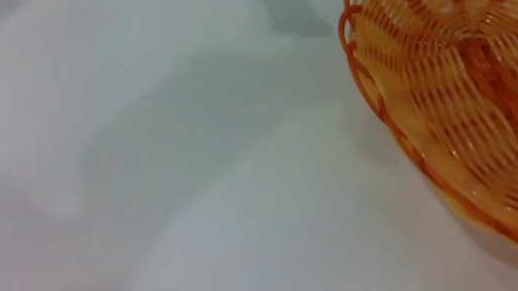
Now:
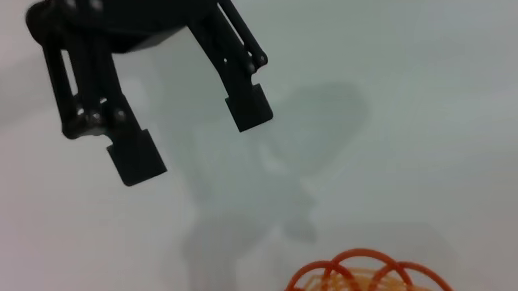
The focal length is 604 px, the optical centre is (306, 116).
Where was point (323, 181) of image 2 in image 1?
out of view
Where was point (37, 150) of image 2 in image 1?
out of view
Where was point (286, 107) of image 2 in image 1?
out of view
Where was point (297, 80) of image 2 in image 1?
out of view
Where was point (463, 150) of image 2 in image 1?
out of view
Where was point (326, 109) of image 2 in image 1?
out of view
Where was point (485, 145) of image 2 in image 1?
out of view
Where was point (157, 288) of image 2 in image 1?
[256, 30]
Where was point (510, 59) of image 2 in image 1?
out of view
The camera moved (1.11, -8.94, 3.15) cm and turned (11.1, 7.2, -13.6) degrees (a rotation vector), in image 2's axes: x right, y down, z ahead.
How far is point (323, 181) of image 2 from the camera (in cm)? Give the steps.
Same point in image 1: out of view, so can't triangulate
Estimated depth ~ 41.4 cm
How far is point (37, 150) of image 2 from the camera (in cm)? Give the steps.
Same point in image 1: out of view, so can't triangulate
Estimated depth ~ 41.4 cm
